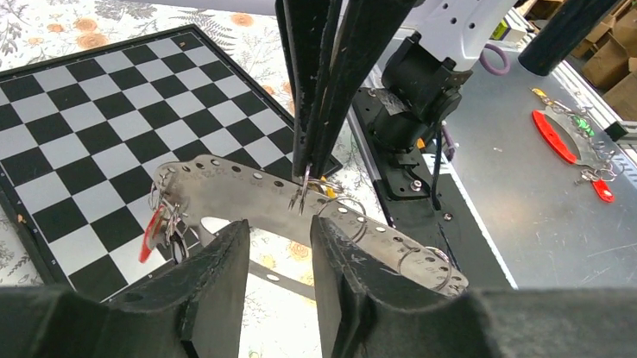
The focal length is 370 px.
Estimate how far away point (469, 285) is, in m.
0.41
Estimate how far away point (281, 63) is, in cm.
57.6
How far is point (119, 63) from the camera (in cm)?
46.6
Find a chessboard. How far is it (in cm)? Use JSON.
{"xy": [73, 122], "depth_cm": 39.6}
